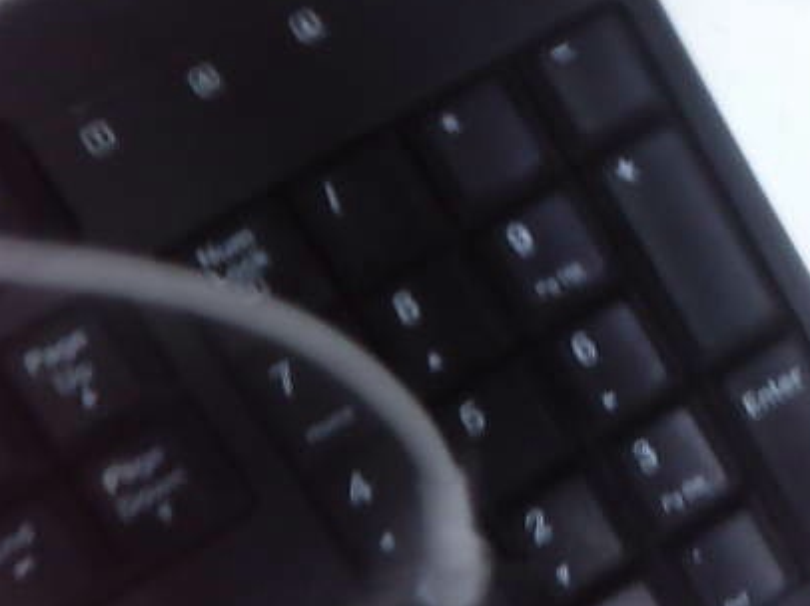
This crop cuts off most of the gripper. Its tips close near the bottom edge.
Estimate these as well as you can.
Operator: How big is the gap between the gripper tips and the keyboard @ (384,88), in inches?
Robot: Approximately 2.6 inches.
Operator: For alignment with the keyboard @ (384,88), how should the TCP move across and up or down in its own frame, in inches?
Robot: 0.5 inches left, 1.3 inches up.
